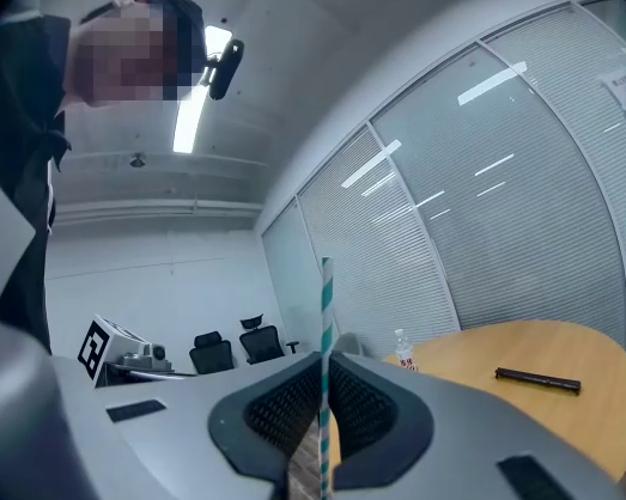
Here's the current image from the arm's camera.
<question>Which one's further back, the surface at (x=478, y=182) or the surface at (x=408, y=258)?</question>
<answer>The surface at (x=408, y=258).</answer>
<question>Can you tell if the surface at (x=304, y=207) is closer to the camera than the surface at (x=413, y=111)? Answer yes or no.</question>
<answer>No.</answer>
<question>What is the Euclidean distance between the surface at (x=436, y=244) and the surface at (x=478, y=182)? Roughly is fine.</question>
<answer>46 cm.</answer>
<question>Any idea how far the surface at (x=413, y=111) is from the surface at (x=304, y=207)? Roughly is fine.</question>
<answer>140 cm.</answer>
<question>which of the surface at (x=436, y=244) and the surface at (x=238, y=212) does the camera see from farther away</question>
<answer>The surface at (x=238, y=212).</answer>
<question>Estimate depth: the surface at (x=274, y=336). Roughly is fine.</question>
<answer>236 cm.</answer>
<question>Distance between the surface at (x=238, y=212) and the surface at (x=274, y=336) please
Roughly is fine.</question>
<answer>191 cm.</answer>
